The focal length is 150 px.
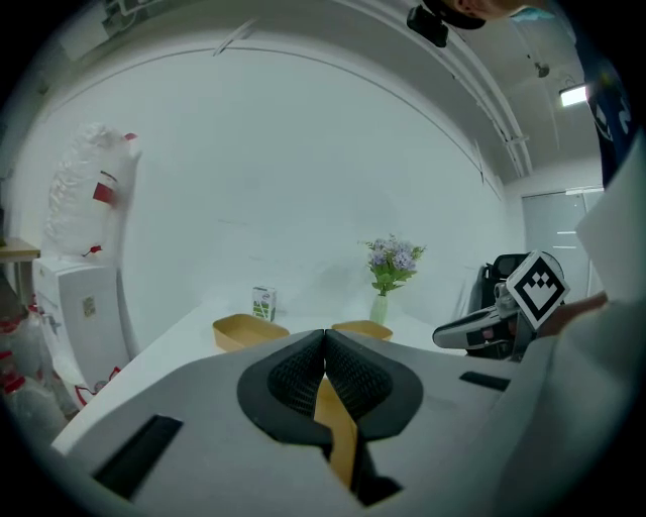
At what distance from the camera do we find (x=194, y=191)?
0.435 m

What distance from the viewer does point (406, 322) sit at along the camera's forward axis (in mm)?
597

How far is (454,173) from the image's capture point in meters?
0.899

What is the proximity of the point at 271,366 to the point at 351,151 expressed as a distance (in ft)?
2.579

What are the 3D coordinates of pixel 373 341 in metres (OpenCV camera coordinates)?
(0.032, 0.053, 0.087)

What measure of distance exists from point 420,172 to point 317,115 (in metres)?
0.658

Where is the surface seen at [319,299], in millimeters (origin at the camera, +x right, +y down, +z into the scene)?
(-16, 166, 591)

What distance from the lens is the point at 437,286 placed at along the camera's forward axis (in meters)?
0.825

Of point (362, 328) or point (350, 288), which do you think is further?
point (350, 288)

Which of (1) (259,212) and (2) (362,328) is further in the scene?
(1) (259,212)

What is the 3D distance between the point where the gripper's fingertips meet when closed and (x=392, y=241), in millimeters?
400

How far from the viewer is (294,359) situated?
0.073 meters

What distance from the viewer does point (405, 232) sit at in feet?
2.356

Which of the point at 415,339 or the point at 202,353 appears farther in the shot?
the point at 415,339

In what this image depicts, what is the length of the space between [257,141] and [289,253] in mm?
469

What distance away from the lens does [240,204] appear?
0.491 m

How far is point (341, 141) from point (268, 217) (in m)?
0.482

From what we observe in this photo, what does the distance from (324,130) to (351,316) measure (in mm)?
829

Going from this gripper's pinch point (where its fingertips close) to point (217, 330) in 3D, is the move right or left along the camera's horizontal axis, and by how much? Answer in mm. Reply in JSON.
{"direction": "left", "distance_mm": 235}

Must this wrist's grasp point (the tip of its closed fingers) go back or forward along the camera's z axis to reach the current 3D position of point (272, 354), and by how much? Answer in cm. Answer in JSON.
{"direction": "back", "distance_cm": 3.9}

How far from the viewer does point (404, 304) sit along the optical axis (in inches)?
28.93

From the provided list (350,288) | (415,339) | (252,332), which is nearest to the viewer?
(252,332)

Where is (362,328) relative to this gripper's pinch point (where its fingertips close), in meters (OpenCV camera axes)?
(0.119, 0.177, 0.349)

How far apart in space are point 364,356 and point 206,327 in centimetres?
44.7

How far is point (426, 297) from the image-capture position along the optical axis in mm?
794

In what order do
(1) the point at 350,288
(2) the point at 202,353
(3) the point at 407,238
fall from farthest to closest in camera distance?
(3) the point at 407,238, (1) the point at 350,288, (2) the point at 202,353

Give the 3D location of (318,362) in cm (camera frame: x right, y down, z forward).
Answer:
(-0.4, 7.4, 9.5)
